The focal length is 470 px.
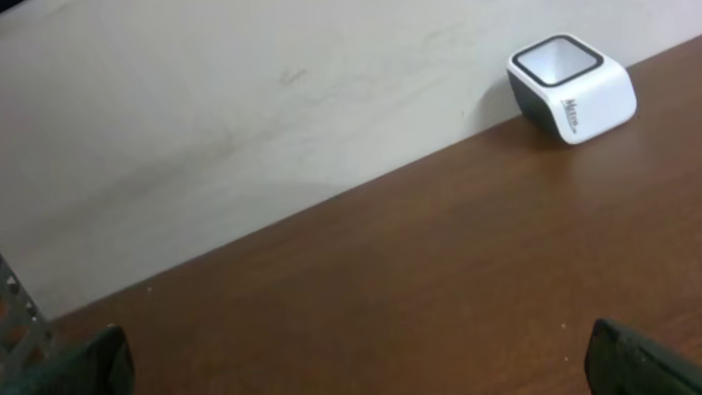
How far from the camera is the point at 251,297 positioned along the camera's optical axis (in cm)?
52.2

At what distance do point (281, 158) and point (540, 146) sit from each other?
331 millimetres

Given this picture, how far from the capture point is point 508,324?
335 millimetres

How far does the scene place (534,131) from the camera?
0.566 meters

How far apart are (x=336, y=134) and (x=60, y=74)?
1.162ft

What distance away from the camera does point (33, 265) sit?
27.13 inches

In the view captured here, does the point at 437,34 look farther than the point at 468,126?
No

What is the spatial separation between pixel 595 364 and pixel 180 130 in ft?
1.975

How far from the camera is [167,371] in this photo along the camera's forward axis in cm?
46.7

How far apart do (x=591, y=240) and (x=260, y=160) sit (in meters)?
0.423

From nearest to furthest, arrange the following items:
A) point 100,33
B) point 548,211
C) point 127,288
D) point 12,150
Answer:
point 548,211, point 100,33, point 12,150, point 127,288

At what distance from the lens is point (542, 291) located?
34.7cm

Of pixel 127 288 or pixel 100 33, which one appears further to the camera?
pixel 127 288

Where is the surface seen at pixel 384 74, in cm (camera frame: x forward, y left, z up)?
(59.5, -4.4, 15.9)

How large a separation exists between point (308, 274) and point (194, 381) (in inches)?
5.95

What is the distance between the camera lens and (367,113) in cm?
61.5

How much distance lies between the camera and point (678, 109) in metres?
0.473

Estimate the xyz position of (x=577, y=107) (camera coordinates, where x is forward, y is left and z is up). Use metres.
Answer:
(0.478, -0.238, 0.095)

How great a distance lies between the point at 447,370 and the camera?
325mm

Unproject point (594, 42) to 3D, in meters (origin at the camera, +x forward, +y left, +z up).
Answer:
(0.590, -0.319, 0.204)

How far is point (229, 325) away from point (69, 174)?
1.105 feet

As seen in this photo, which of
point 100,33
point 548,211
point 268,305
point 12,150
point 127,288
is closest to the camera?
point 548,211

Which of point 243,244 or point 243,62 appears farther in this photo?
point 243,244
